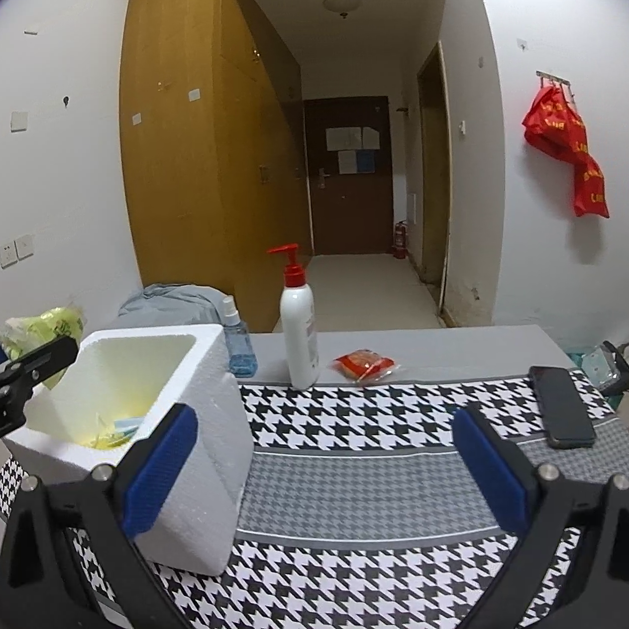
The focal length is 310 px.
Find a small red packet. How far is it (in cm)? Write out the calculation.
Position in the image: (363, 367)
Opposite edges: (340, 356), (387, 375)
Size in pixels = √((387 - 340)² + (375 - 356)²) = 51 px
True size ≈ 7.7 cm
Depth = focal length × true size / size in pixels = 310 × 7.7 / 51 = 46.8 cm
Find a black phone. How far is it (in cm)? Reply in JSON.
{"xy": [567, 423], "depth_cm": 28.5}
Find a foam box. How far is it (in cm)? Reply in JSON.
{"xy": [123, 374], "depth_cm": 27.8}
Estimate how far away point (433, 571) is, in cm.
18.2
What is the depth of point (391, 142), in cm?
322.6
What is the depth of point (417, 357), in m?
0.48
